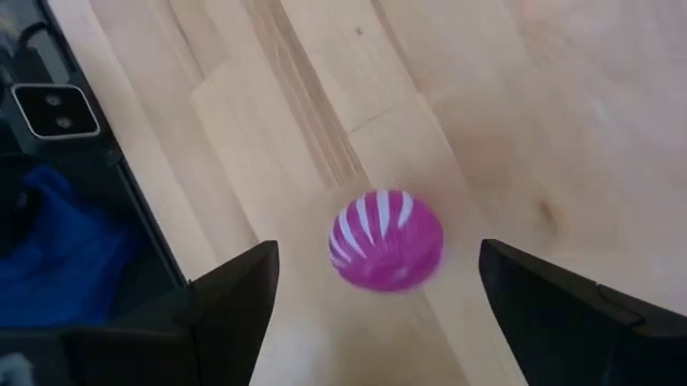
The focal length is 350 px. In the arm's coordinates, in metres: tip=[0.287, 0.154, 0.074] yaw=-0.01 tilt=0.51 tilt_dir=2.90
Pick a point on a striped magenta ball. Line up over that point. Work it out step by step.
Striped magenta ball: pixel (386, 241)
Going straight down, the gripper lands at: (419, 217)
Offset right in the image ≈ -0.010 m
Offset up in the image ≈ -0.009 m
Image right, in the arm's axes = (cos(yaw), sin(yaw)) = (cos(-0.01), sin(-0.01)) = (1.000, -0.010)
Image up, in the arm's axes = (-sin(yaw), cos(yaw)) = (0.010, 1.000)
Move = offset right × image right + offset up × image up = -0.010 × (1.000, -0.010) + (-0.009) × (0.010, 1.000) = (-0.010, -0.009) m
Goal = tip + move = (0.287, 0.154) + (-0.010, -0.009) = (0.277, 0.145) m
Distance to move = √((-0.010)² + (-0.009)²) = 0.013 m
Already lined up (within 0.02 m)? 0.013 < 0.02, so yes
